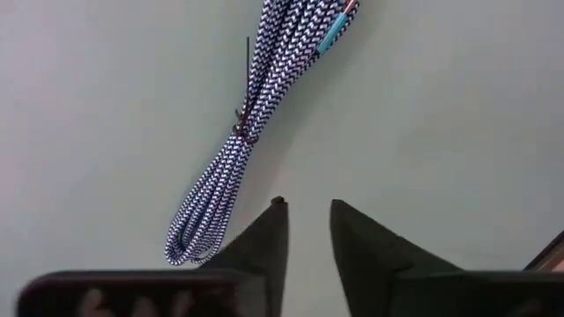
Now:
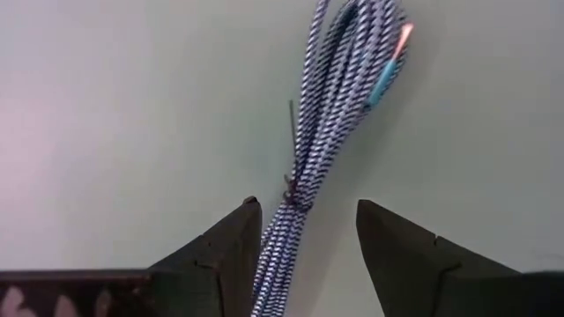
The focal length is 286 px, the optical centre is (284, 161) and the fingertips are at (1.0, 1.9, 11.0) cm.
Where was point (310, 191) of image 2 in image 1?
[258, 125]
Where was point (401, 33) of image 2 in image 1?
out of view
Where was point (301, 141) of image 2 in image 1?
[254, 78]
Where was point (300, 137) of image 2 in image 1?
[253, 75]
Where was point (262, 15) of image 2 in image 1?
out of view
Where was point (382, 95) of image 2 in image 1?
[331, 45]
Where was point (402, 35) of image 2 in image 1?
out of view
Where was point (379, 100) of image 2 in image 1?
[327, 50]
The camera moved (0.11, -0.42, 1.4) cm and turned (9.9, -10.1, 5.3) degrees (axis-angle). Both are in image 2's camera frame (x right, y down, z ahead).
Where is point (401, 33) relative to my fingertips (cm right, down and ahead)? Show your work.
Same point in image 1: out of view, so can't triangulate
Depth by eye ≈ 10.1 cm
Right of the camera = (x - centre x) * depth / focal length = (401 - 284) * 10.1 / 286 = 4.1 cm
Down from the camera = (y - centre y) * depth / focal length = (33 - 161) * 10.1 / 286 = -4.5 cm
From the fingertips = (right, down, depth) - fingertips = (4.1, -4.5, 10.1) - (1.0, 1.9, 11.0) = (3.1, -6.4, -0.9) cm
Is that point where the fingertips would close? no
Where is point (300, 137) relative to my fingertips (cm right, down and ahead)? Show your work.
Same point in image 1: (253, 75)
Lens distortion: small
Without the rotation = (253, 75) rotated by (-9.9, 10.1, -5.3) degrees = (299, 128)
Disparity in y = 128 - 137 = -9 px, too small to triangulate
Depth by eye ≈ 11.3 cm
Right of the camera = (x - centre x) * depth / focal length = (300 - 284) * 11.3 / 286 = 0.6 cm
Down from the camera = (y - centre y) * depth / focal length = (137 - 161) * 11.3 / 286 = -0.9 cm
From the fingertips = (right, down, depth) - fingertips = (0.6, -0.9, 11.3) - (1.0, 1.9, 11.0) = (-0.4, -2.8, 0.3) cm
Is that point where the fingertips would close? no
